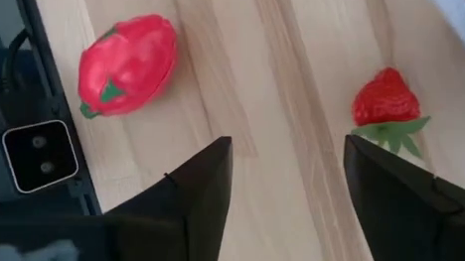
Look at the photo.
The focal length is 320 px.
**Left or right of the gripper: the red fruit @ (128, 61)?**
Left

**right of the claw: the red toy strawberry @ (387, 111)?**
Yep

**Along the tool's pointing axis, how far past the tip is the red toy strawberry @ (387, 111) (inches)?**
1.5 inches

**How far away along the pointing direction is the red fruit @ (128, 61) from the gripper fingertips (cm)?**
7.2 centimeters

